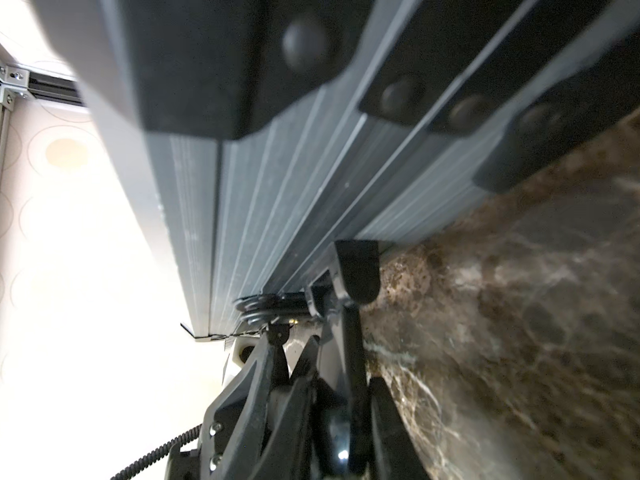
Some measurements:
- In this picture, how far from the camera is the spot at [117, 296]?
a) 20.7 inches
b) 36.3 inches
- a
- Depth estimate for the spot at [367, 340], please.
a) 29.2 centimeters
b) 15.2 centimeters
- b
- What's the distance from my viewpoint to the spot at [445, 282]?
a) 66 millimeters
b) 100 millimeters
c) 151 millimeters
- b
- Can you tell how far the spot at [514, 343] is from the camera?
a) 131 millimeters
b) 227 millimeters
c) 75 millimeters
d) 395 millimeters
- c
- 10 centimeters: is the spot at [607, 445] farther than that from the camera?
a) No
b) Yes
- a
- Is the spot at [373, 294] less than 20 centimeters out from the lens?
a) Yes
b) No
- a
